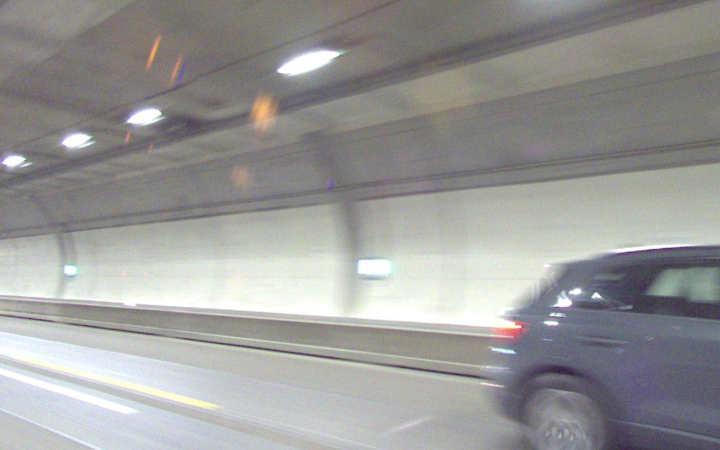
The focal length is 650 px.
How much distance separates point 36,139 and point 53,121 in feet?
8.73

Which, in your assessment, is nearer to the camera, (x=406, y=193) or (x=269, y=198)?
(x=406, y=193)

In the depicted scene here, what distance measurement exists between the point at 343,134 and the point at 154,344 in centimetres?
631

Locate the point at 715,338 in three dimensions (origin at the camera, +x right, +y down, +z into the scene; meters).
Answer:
(2.11, 0.65, 3.60)

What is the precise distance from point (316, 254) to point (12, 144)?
9.69m

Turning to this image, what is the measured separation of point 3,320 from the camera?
68.0 ft

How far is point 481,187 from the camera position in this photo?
45.3ft

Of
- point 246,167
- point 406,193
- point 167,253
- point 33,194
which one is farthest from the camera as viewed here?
point 33,194

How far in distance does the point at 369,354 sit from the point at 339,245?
8.19 m

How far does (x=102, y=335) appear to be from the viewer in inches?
602

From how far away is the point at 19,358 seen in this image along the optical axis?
1163 centimetres

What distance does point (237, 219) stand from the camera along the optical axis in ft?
68.3

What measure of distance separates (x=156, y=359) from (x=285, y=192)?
8306 mm

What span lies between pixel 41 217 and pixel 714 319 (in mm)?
32767

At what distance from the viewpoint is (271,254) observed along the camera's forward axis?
65.3 feet

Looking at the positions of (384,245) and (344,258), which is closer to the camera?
(384,245)

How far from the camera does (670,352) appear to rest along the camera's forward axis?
376 centimetres

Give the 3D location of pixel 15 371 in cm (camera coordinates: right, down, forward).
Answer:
(-506, 212, 1016)

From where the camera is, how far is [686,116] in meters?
10.3

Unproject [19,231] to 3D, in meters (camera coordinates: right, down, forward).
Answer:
(-16.97, 0.37, 34.89)

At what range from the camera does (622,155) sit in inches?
444

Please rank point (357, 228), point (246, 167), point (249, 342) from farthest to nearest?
point (246, 167) > point (357, 228) > point (249, 342)

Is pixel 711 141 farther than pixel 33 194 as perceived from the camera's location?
No
